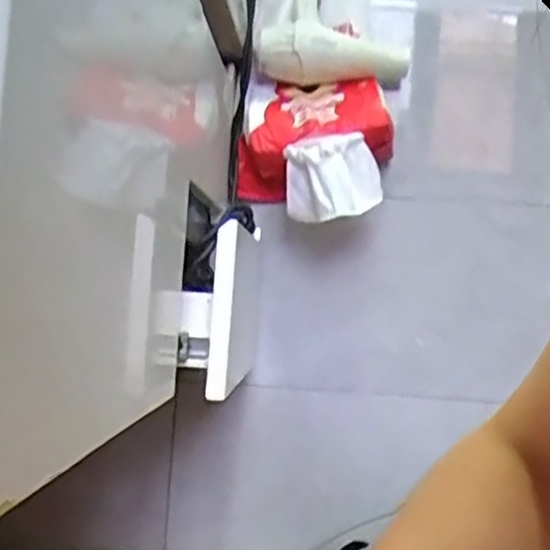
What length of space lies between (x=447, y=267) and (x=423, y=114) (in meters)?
0.252

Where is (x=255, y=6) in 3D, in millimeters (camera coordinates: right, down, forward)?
(-31, -425, 1084)

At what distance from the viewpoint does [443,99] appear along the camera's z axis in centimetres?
111.7

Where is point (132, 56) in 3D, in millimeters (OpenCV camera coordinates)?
(-229, -349, 1098)

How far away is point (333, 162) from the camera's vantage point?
99.0 centimetres

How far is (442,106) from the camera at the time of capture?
1.115 metres

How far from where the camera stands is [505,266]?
42.28 inches

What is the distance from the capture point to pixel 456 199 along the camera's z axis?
1.093 m

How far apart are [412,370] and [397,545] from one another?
0.749 meters

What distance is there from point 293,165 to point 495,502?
2.395 ft

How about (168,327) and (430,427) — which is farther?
(430,427)

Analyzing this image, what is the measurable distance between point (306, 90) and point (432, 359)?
473mm

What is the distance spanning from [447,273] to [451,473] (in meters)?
0.749

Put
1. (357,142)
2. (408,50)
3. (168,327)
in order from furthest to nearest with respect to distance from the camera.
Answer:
(408,50) → (357,142) → (168,327)

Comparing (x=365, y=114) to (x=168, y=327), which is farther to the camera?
(x=365, y=114)

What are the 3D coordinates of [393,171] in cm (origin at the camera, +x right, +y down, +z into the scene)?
(18.7, -16.5, 109.1)

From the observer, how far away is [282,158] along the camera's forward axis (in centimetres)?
102.8

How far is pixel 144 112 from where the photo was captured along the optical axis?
112.1 cm

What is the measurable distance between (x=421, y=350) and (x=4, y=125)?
0.847 meters

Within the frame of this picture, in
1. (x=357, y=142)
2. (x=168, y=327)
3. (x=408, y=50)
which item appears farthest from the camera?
(x=408, y=50)

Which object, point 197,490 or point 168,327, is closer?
point 168,327

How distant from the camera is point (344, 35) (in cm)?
110.2

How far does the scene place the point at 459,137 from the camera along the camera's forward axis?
1.112 metres
